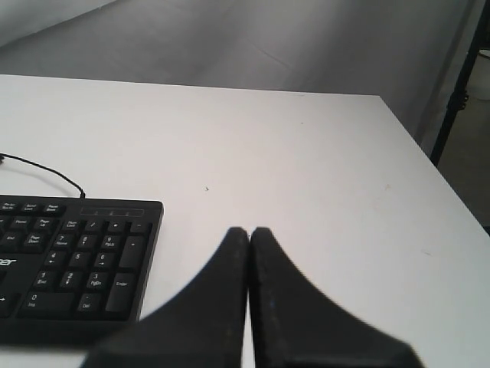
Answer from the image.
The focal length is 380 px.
Q: How far should I advance the hand so its fingertips are level with the keyboard near (75, 254)? Roughly is fine.
A: 16 cm.
Q: Estimate how far the keyboard near (75, 254) sits to the left or right of the gripper tips. Roughly is fine.
A: Left: 14 cm.
